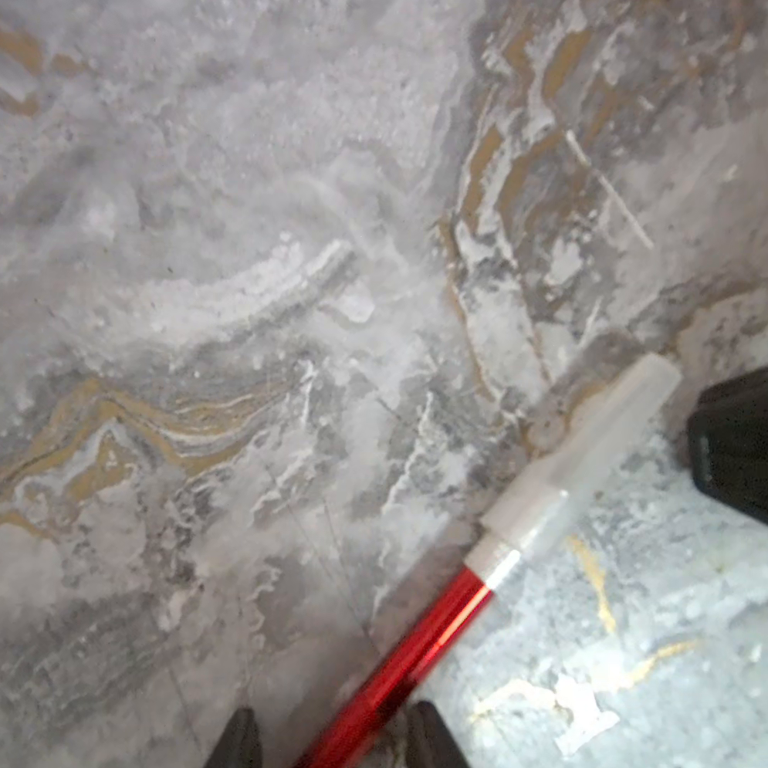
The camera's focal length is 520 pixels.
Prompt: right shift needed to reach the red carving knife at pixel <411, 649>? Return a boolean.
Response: True

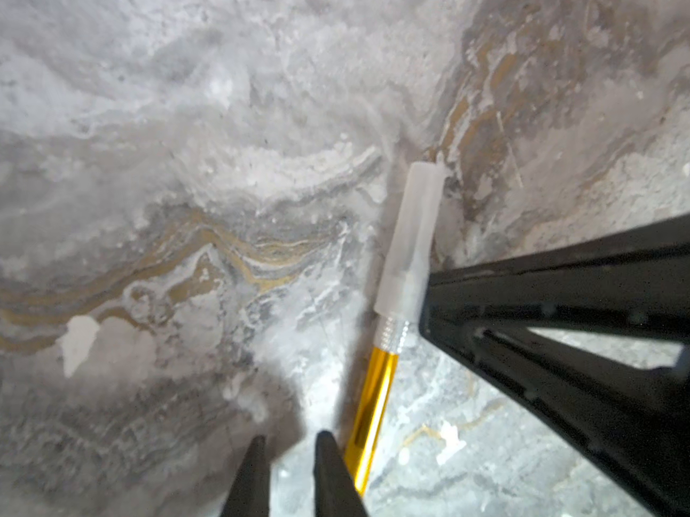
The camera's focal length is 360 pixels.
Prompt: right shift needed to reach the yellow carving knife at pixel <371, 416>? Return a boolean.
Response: True

